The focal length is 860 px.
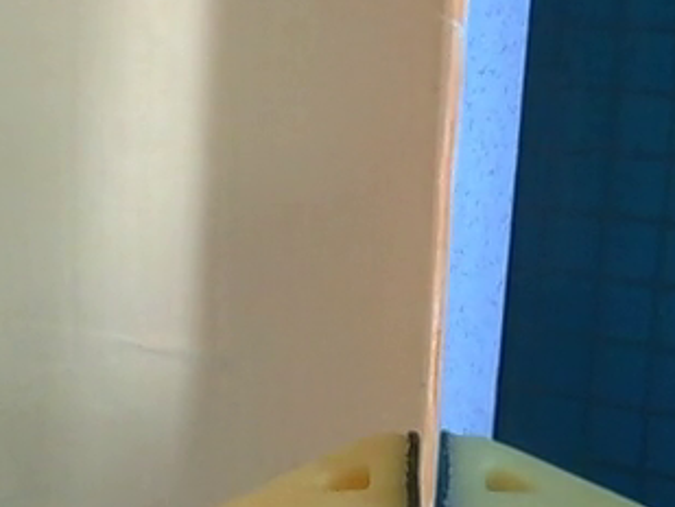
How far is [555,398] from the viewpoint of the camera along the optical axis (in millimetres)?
528

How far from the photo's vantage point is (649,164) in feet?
1.61

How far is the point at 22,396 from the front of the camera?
185 millimetres

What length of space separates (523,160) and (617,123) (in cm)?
6.1

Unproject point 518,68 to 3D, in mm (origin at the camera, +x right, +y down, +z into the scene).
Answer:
(109, -111, 499)

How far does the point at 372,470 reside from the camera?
3.31 inches

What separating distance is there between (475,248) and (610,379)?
0.432 ft

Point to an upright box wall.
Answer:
[110,71]

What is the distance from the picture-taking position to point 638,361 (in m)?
0.51

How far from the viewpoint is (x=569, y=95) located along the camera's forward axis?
0.51m

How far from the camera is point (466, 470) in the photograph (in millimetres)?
82

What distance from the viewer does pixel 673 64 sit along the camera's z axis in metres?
0.48

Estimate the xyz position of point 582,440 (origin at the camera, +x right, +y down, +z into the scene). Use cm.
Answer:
(15.0, 11.4, 52.5)
